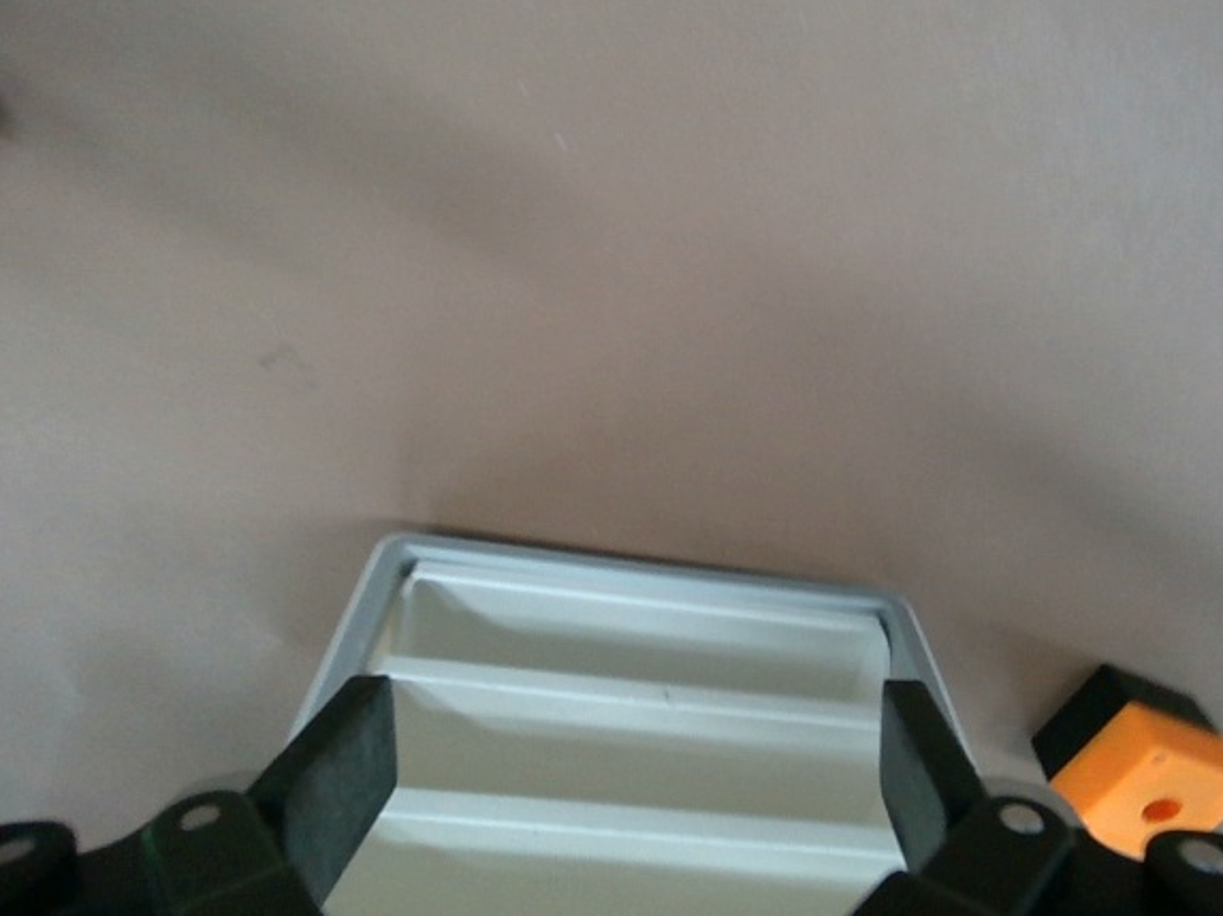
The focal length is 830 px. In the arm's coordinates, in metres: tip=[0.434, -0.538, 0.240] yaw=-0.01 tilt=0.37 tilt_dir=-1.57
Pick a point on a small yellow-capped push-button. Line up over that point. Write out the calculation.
Small yellow-capped push-button: pixel (1132, 750)
Going straight down, the gripper lands at: (663, 312)
Offset right in the picture ~ 0.248 m
Offset up in the picture ~ -0.238 m
Picture right, in the arm's axes = (cos(yaw), sin(yaw)) = (cos(-0.01), sin(-0.01)) = (1.000, -0.010)
Picture up, in the arm's axes = (-sin(yaw), cos(yaw)) = (0.010, 1.000)
Move = offset right * picture right + offset up * picture up = 0.248 * (1.000, -0.010) + (-0.238) * (0.010, 1.000) = (0.246, -0.240) m
Target = tip + move = (0.434, -0.538) + (0.246, -0.240) = (0.680, -0.778) m
Length of the move = sqrt(0.246**2 + (-0.240)**2) = 0.344 m
Lined up before the move (within 0.02 m)? 0.344 >= 0.02, so no
